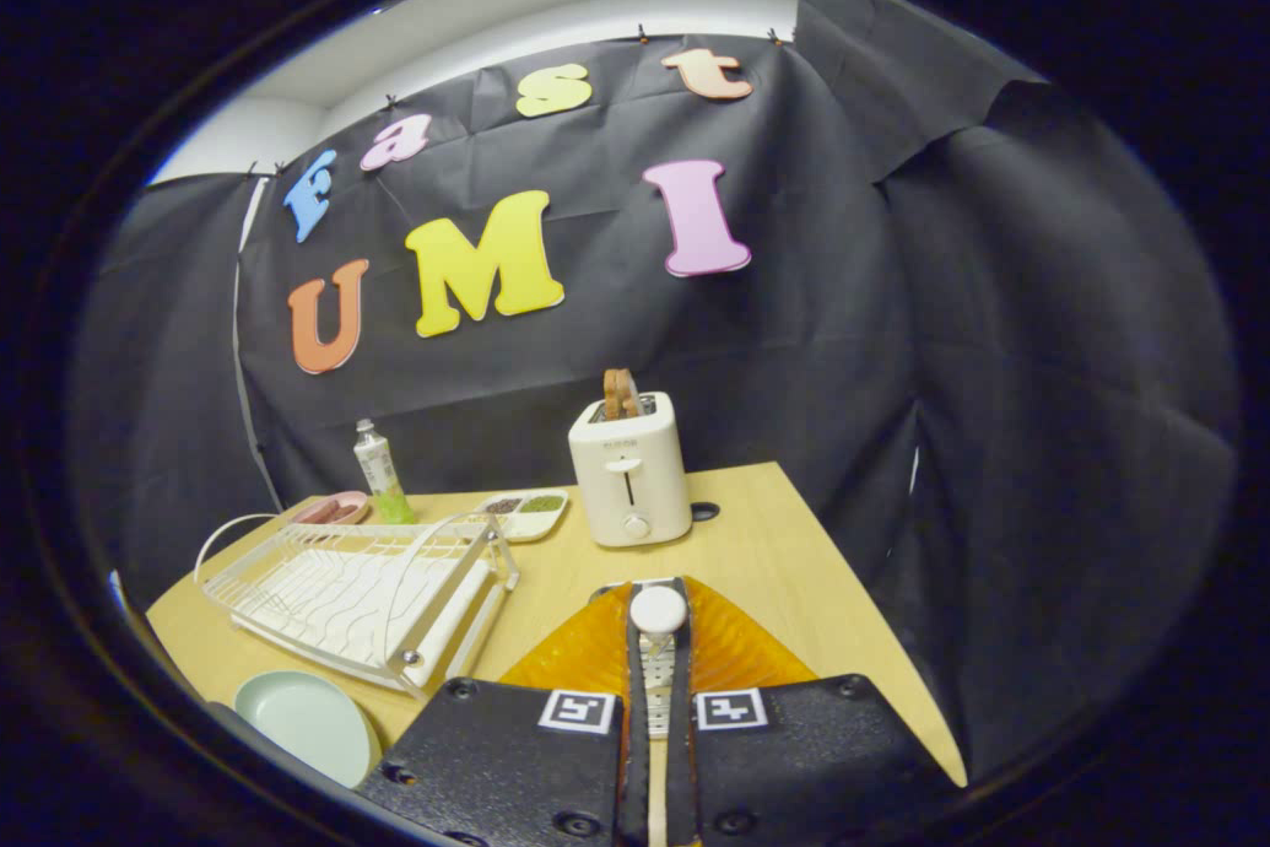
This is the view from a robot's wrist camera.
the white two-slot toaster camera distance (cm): 42.1
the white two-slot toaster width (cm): 11.8
